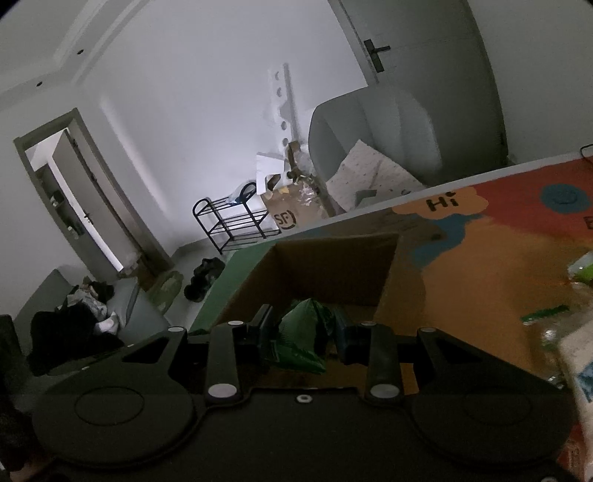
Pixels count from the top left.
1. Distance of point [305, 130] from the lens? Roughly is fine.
1.8 metres
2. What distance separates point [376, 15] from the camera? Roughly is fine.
1.2 metres
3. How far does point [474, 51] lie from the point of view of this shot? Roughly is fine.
1.2 metres
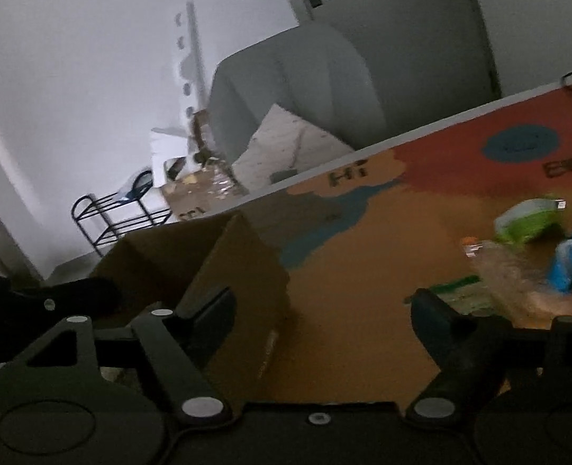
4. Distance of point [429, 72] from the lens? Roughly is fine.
1.7 metres
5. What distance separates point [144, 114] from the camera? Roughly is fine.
2.0 metres
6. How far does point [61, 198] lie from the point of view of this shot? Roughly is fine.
2.3 metres
